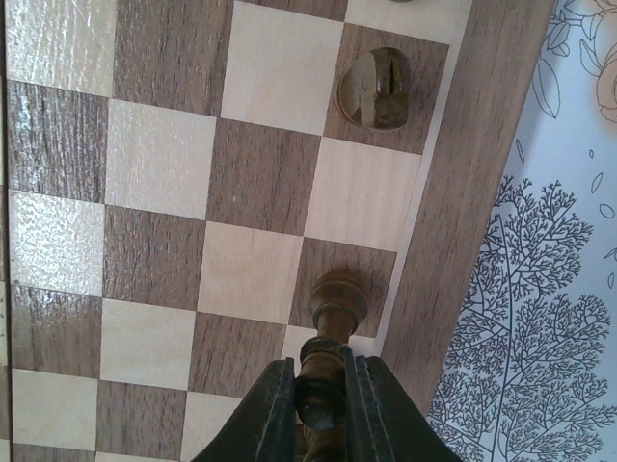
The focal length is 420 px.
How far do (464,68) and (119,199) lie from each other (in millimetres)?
106

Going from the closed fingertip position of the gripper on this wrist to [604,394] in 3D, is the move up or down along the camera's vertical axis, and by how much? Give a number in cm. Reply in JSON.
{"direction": "down", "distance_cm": 3.6}

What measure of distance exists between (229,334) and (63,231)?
0.197 ft

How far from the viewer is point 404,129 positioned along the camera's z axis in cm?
11.9

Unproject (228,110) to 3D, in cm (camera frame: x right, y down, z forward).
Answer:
(-2.2, -3.4, 11.7)

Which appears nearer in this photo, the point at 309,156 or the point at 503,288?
the point at 309,156

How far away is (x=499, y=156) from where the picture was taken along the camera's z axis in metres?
0.121

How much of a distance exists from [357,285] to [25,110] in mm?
108

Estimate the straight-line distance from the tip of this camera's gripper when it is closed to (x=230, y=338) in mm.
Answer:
52

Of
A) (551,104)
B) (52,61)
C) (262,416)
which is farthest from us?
(551,104)

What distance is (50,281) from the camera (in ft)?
0.429

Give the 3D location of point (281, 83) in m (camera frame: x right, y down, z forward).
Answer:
(-0.008, -0.041, 0.115)

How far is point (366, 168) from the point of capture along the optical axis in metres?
0.122

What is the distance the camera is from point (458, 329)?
0.164m

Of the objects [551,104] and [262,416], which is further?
[551,104]

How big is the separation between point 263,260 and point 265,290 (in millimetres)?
10

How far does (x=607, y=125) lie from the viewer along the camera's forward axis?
14.2 centimetres

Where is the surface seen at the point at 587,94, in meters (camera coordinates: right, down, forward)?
(0.096, -0.047, 0.140)

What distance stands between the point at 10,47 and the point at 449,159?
12.5cm

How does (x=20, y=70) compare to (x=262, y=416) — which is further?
(x=20, y=70)

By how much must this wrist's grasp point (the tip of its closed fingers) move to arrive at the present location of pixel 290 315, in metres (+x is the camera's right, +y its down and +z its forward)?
(-0.010, -0.007, 0.040)

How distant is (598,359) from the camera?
16.8 cm

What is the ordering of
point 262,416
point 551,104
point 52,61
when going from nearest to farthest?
1. point 262,416
2. point 52,61
3. point 551,104

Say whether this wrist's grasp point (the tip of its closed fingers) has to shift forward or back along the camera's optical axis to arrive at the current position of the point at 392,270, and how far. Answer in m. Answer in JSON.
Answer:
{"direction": "forward", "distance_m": 0.036}

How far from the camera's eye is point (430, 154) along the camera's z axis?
12.1 centimetres

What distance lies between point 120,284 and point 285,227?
0.056m

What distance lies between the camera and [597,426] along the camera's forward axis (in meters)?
0.177
